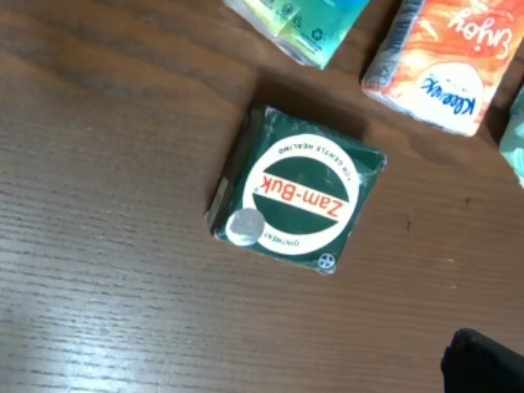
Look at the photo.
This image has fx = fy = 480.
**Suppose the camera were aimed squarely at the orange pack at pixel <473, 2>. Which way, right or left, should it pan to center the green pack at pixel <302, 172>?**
left

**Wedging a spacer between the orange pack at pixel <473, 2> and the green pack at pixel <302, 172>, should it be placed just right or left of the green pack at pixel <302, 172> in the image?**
right

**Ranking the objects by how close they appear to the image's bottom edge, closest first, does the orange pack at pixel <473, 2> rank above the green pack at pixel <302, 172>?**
no

